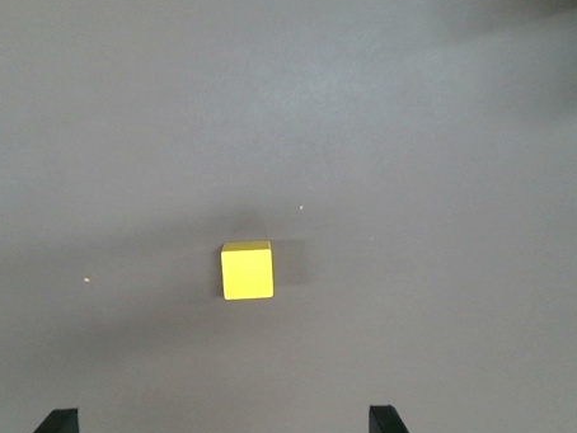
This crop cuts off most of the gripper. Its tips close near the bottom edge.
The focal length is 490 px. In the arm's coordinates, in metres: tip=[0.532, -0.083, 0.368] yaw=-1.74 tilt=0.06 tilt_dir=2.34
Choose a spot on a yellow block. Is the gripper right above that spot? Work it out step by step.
Yellow block: at (244, 259)
Spot straight below the gripper: (255, 237)
Gap right in the image: about -0.010 m
Gap up in the image: about -0.016 m
Image right, in the arm's axes = (cos(yaw), sin(yaw)) = (cos(-1.74), sin(-1.74)) = (-0.168, -0.986)
Image up, in the arm's axes = (-sin(yaw), cos(yaw)) = (0.986, -0.168)
Move = gap right * image right + gap up * image up = -0.010 * (-0.168, -0.986) + (-0.016) * (0.986, -0.168) = (-0.014, 0.013) m
New position = tip + move = (0.532, -0.083) + (-0.014, 0.013) = (0.518, -0.070) m
Distance to move = sqrt((-0.014)^2 + 0.013^2) = 0.019 m
Lined up (within 0.02 m)? 0.019 < 0.02, so yes
